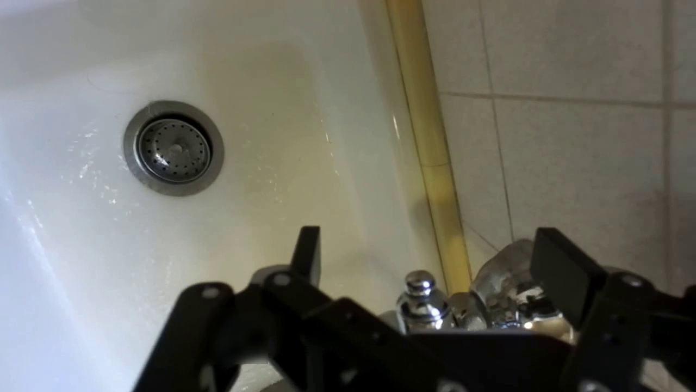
Between point x=527, y=325 and point x=74, y=268, the one that lies farther from the camera is point x=74, y=268.
Point x=13, y=127 lies at roughly 43.1 centimeters from the camera.
Point x=578, y=360 appears at a camera distance of 7.6 centimeters.
Point x=440, y=347 has a depth from the camera of 9.0 centimeters.
The estimated depth of point x=362, y=124 from the camera is 46.0 centimeters.
